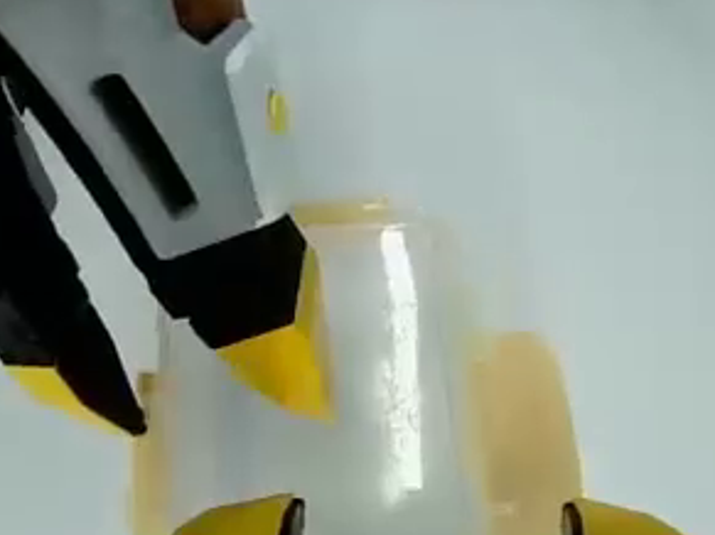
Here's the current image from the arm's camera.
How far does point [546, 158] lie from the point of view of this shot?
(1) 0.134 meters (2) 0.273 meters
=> 2
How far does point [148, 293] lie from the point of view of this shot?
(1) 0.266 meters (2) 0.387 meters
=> 1
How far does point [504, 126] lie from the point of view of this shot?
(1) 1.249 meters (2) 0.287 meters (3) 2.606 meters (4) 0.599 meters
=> 2
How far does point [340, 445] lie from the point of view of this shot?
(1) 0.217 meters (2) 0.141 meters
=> 1
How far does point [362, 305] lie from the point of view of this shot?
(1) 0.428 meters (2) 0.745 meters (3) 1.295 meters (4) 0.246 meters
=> 4
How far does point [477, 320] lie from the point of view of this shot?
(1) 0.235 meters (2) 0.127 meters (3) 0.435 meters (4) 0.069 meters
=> 1
